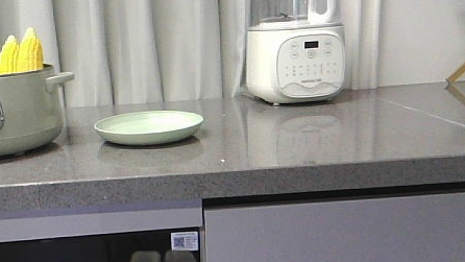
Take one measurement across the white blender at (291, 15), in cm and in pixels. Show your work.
Actual size ≈ 21.6 cm
Edge pixels: (248, 15), (340, 15)
Size in pixels = 340 - 248 = 92 px
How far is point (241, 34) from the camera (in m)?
1.285
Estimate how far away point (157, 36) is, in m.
1.293
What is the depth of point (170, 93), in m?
1.339
